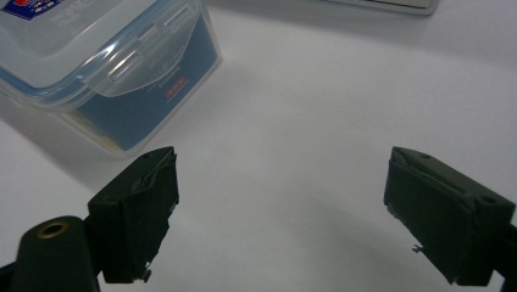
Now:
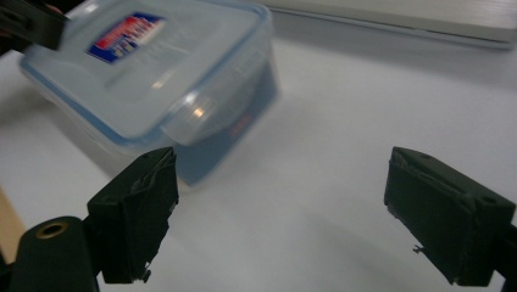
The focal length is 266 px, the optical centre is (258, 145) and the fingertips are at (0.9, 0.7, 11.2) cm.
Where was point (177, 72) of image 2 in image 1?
[97, 24]
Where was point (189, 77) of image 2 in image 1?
[111, 28]
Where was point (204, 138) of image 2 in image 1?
[130, 91]
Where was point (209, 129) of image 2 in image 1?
[136, 83]
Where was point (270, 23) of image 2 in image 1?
out of view
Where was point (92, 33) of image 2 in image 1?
out of view
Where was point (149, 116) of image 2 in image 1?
[65, 67]
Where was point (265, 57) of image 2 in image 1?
[197, 13]
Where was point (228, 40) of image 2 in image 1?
out of view
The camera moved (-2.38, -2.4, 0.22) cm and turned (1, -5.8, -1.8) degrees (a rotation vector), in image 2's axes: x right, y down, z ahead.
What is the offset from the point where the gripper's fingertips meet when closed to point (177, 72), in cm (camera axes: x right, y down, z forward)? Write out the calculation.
In image 1: (97, 24)
Lens distortion: small
Without the rotation = (97, 24) rotated by (-1, 5.8, 1.8) degrees = (136, 31)
Shift in x = 136 − 177 = -41 px
Pixels from centre = 136 − 258 = -122 px
Depth = (focal length × move right − pixels from centre × move ahead) ÷ shift = (266 × (-2.38) − (-122) × 0.22) ÷ (-41) = (-633.08 − (-26.84)) ÷ (-41) = -606.24 ÷ (-41) = 14.8 cm
Right of the camera = (x − centre x) × depth ÷ focal length = (177 − 258) × 14.8 ÷ 266 = -4.5 cm
Down from the camera = (y − centre y) × depth ÷ focal length = (72 − 145) × 14.8 ÷ 266 = -4.1 cm
From the fingertips = (right, down, depth) − fingertips = (-4.5, -4.1, 14.8) − (0.9, 0.7, 11.2) = (-5.4, -4.8, 3.6) cm
If I closed now, would that point be between the fingertips? no
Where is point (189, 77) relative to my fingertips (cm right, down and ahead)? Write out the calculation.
In image 1: (111, 28)
Lens distortion: small
Without the rotation = (111, 28) rotated by (-1, 5.8, 1.8) degrees = (149, 35)
Shift in y = 35 − 77 = -42 px
Pixels from centre = 35 − 145 = -110 px
Depth = (focal length × move down − pixels from centre × move ahead) ÷ shift = (266 × (-2.4) − (-110) × 0.22) ÷ (-42) = (-638.4 − (-24.2)) ÷ (-42) = -614.2 ÷ (-42) = 14.6 cm
Right of the camera = (x − centre x) × depth ÷ focal length = (189 − 258) × 14.6 ÷ 266 = -3.8 cm
Down from the camera = (y − centre y) × depth ÷ focal length = (77 − 145) × 14.6 ÷ 266 = -3.7 cm
From the fingertips = (right, down, depth) − fingertips = (-3.8, -3.7, 14.6) − (0.9, 0.7, 11.2) = (-4.7, -4.4, 3.4) cm
If I closed now, would that point be between the fingertips? no
